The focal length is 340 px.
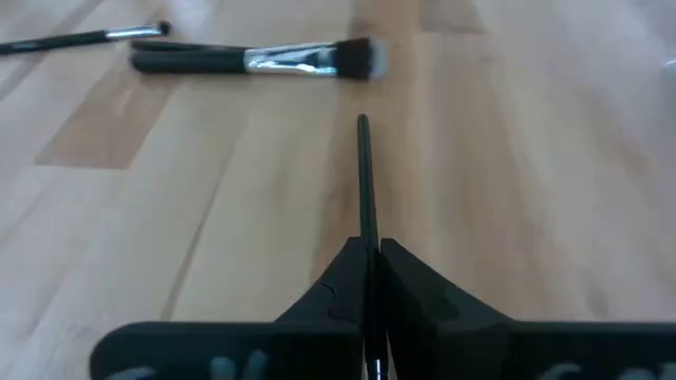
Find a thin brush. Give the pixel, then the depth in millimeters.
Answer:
(363, 181), 137 millimeters

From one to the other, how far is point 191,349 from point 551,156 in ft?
0.502

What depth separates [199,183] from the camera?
0.140 metres

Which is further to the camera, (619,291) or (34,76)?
(34,76)

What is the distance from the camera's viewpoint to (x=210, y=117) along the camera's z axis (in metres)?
0.163

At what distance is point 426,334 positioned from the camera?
0.061 m

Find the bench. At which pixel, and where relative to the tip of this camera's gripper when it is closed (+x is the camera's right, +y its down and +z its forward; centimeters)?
(528,158), offset (6.9, -3.2, 3.3)

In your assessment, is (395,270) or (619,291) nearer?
(395,270)

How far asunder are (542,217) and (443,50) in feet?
0.366

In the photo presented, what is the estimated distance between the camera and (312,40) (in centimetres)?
20.0

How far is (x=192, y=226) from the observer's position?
0.128 m

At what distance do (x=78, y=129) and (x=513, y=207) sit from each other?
0.196 m

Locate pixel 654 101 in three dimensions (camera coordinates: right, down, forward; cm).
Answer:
(14.9, -4.2, 16.0)

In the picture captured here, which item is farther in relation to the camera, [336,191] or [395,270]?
[336,191]

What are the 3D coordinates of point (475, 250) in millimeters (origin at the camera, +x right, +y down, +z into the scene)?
(48, 21, 119)

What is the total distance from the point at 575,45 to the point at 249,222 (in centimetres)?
20.0

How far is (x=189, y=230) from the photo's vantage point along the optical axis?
0.127 meters

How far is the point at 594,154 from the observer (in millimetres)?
143

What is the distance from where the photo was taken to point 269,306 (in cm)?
10.9
